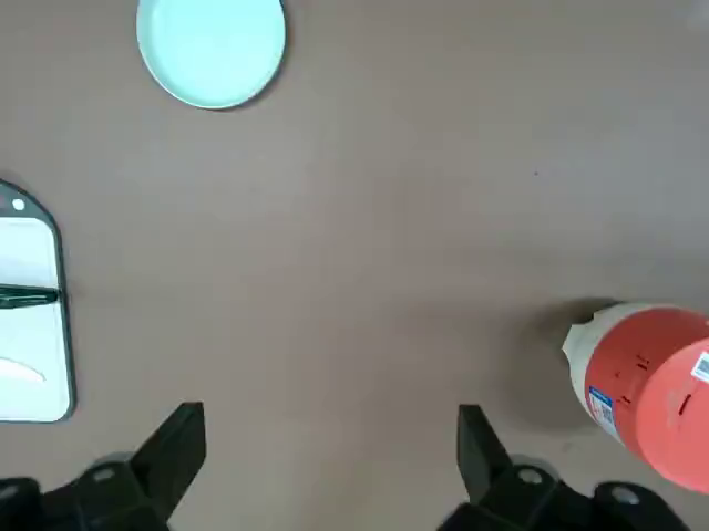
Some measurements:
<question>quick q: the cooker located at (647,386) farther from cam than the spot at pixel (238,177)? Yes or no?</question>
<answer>No</answer>
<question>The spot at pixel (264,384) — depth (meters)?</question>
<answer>0.628 m, roughly.</answer>
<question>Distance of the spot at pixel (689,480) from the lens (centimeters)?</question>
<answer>Its depth is about 42.4 cm.</answer>
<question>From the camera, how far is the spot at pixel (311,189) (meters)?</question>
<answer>Around 0.581 m.</answer>
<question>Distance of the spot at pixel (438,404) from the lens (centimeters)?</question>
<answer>The spot at pixel (438,404) sits about 62.2 cm away.</answer>
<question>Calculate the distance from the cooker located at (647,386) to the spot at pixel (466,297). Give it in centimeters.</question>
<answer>Roughly 23.4 cm in a straight line.</answer>
